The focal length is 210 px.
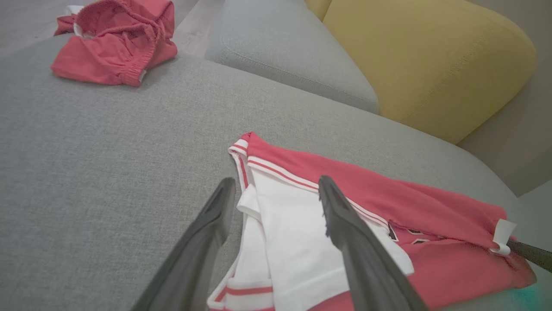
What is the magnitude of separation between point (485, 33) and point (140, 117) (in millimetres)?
794

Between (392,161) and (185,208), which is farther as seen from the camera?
(392,161)

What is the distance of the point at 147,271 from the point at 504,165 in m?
0.961

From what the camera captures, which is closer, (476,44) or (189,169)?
(189,169)

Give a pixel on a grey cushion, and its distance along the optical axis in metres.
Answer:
(284,47), 0.607 metres

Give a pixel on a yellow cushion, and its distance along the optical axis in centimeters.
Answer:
[431,55], 60.5 centimeters

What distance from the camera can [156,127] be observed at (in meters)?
0.219

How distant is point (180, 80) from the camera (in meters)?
0.292

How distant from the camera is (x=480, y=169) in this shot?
1.720ft

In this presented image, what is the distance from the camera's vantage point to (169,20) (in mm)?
317

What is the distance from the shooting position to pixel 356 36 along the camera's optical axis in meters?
0.980

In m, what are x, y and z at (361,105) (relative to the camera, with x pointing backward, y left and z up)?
(-0.663, -0.269, 0.187)

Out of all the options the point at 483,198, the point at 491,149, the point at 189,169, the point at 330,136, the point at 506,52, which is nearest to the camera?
the point at 189,169

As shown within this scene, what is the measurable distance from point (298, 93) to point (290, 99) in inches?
1.87

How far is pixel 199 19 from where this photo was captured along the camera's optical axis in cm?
151.0

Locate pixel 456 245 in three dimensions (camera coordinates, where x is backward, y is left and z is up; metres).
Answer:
(-0.256, -0.227, -0.102)

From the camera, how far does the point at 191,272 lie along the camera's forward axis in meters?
0.061

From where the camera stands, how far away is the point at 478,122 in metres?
0.677

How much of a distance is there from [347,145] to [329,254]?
0.631 feet
